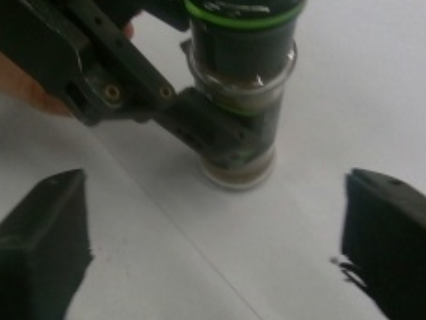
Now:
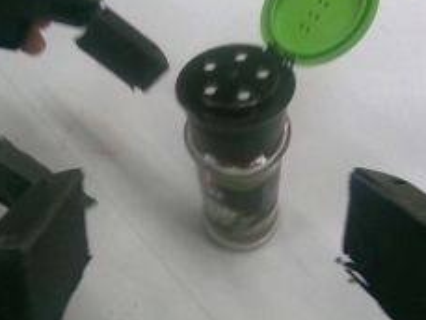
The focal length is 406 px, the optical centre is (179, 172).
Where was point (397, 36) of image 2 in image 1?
out of view
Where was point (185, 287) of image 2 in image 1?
[177, 225]
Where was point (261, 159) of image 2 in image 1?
[264, 80]
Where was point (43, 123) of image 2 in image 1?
hidden
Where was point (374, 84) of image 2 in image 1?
[373, 38]
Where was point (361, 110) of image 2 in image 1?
[359, 62]
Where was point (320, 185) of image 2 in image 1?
[316, 131]
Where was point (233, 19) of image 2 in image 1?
out of view
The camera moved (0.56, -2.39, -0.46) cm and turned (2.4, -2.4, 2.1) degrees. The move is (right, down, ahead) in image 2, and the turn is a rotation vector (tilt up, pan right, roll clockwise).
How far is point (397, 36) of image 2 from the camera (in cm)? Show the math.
In image 1: out of view, so can't triangulate
Estimated depth ≈ 28.7 cm
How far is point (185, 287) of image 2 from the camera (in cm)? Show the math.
In image 1: (177, 225)
Lens distortion: small
Corrected for the turn = (177, 225) rotated by (-2.4, 2.4, -2.1) degrees = (196, 242)
Disparity in y = 242 - 287 = -45 px
Pixels from centre = 242 - 172 = 70 px
Depth = (focal length · move down - pixels from centre · move ahead) / disparity = (406 · (-2.39) - 70 · (-0.46)) / (-45) = (-970.34 - (-32.2)) / (-45) = -938.14 / (-45) = 20.8 cm
